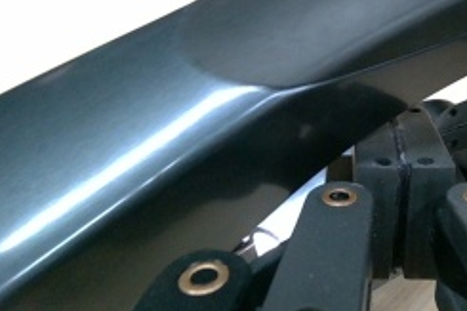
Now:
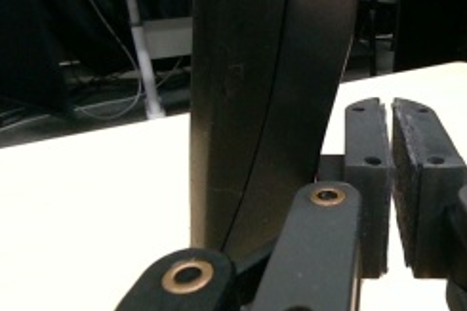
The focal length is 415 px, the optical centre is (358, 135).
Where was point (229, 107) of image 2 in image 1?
moved
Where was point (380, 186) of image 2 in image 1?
on the gripper
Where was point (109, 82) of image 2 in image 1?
out of view
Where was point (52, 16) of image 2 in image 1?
out of view
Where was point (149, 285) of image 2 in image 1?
on the gripper
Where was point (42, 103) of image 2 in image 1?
out of view
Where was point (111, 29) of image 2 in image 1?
out of view
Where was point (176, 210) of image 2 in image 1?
out of view
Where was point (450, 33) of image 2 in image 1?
out of view
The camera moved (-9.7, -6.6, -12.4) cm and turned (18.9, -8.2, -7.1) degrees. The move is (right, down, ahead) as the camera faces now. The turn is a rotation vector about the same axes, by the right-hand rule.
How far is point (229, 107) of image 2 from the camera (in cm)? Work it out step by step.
Same point in image 1: it moved, so can't triangulate
Depth by eye: about 8.5 cm
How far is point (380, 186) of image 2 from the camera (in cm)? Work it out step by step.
Same point in image 1: it moves with the camera, so can't triangulate
Depth by eye: about 8.2 cm
